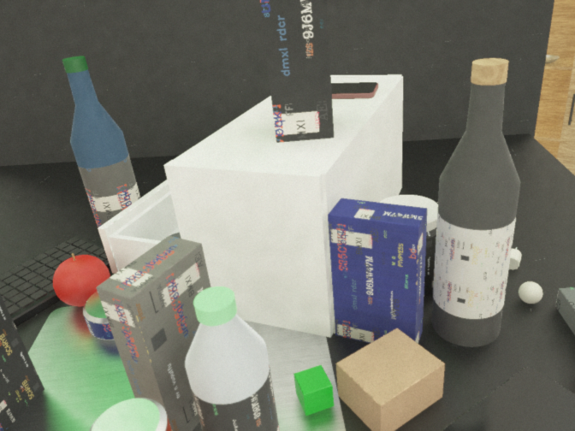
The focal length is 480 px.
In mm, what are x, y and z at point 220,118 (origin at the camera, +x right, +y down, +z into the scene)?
(-156, -226, 1130)

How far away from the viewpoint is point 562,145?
6.880 ft

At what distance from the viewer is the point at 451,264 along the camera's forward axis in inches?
19.65

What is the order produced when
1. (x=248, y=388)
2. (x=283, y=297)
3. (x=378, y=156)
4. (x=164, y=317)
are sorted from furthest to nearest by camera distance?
1. (x=378, y=156)
2. (x=283, y=297)
3. (x=164, y=317)
4. (x=248, y=388)

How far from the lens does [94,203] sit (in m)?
0.76

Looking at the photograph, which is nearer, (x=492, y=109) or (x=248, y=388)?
(x=248, y=388)

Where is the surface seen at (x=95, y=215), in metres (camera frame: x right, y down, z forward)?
(-0.303, -0.001, 0.771)

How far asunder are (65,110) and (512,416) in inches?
43.57

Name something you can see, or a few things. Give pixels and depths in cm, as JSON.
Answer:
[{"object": "bottle", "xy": [229, 368], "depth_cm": 35.5}]

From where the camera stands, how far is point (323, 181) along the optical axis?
0.48m

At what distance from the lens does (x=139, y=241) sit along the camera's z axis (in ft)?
2.16

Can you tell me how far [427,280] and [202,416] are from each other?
0.33 metres

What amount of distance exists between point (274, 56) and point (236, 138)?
119 millimetres

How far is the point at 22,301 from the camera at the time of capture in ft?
2.20

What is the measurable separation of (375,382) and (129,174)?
0.50 metres

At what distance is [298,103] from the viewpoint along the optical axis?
55.1cm

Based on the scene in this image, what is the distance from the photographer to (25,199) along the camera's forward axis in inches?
40.55

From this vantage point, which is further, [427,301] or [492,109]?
[427,301]
